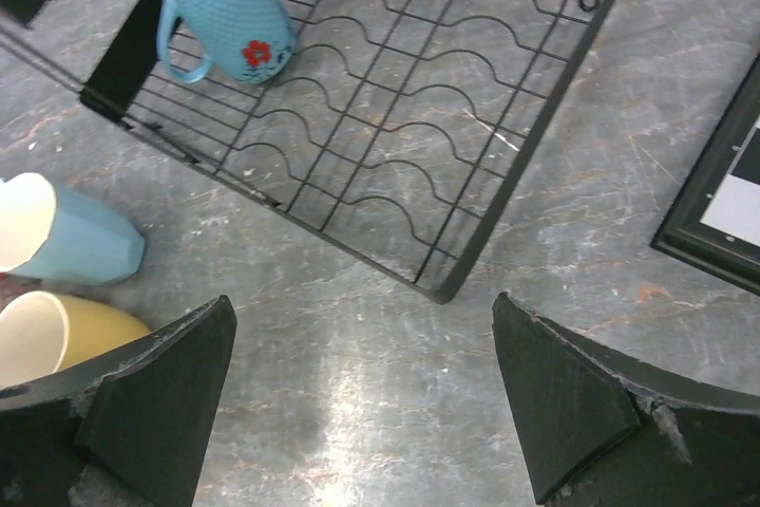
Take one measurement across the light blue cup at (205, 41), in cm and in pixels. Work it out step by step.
Real span ≈ 11.9 cm
Edge pixels: (156, 41), (295, 41)
Span in pixels = 295 − 156 = 139 px
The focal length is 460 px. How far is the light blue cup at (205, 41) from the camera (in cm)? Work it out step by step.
Depth = focal length × real span / span in pixels = 460 × 11.9 / 139 = 39.4 cm
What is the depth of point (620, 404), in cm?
7.5
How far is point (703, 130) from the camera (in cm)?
32.9
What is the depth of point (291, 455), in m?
0.362
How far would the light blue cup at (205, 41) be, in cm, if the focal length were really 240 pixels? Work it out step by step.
Depth = focal length × real span / span in pixels = 240 × 11.9 / 139 = 20.5 cm
